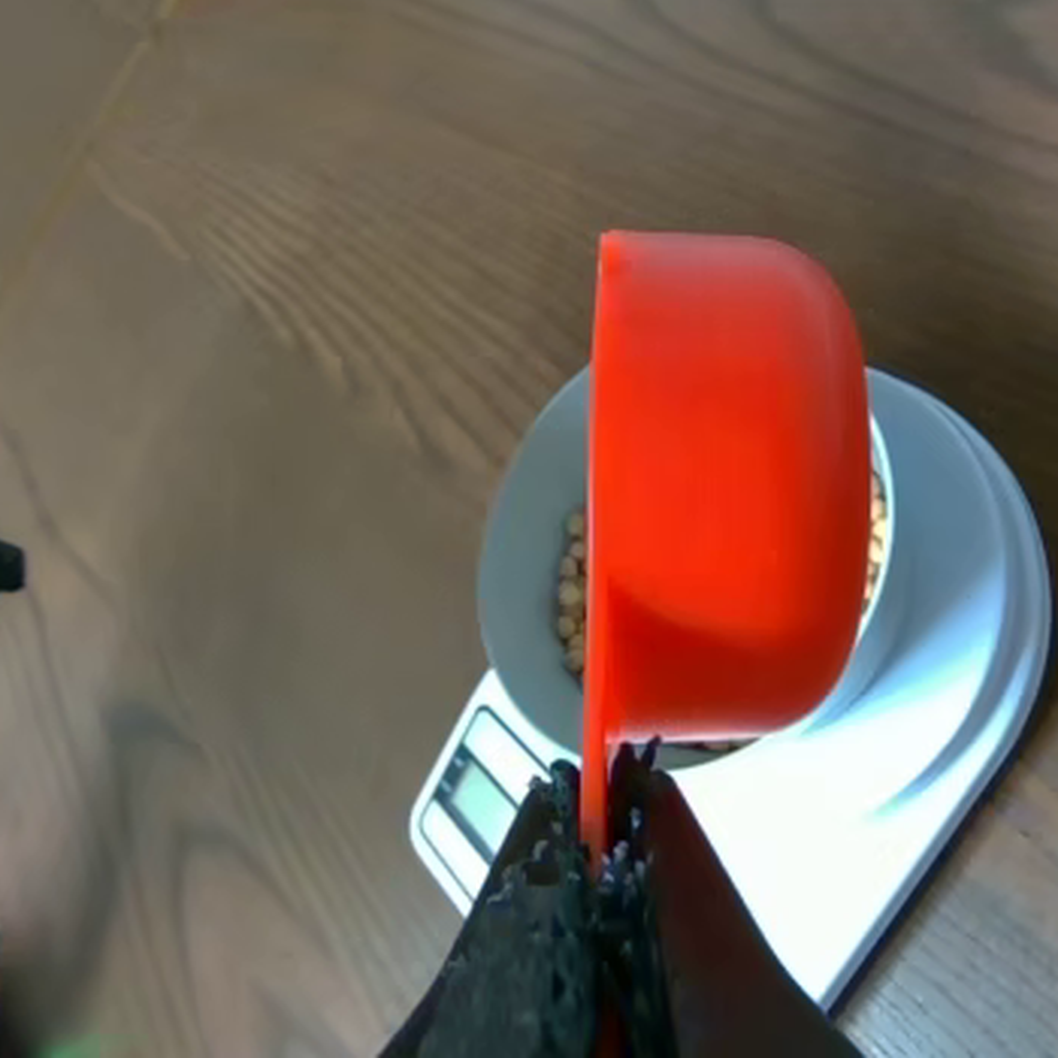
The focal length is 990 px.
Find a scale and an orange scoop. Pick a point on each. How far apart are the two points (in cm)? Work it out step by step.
Scale: at (829, 844), depth ≈ 25.7 cm
Orange scoop: at (726, 367), depth ≈ 9.9 cm
Offset across the image ≈ 11.5 cm
Depth offset = 25.7 − 9.9 = 15.8 cm
Total distance = √(offset across the image² + depth offset²) = √(11.5² + 15.8²) = 19.5 cm
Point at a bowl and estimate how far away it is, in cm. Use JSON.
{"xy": [545, 482], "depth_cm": 29.1}
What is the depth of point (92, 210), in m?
0.777
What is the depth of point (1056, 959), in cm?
23.9
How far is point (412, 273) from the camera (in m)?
0.489
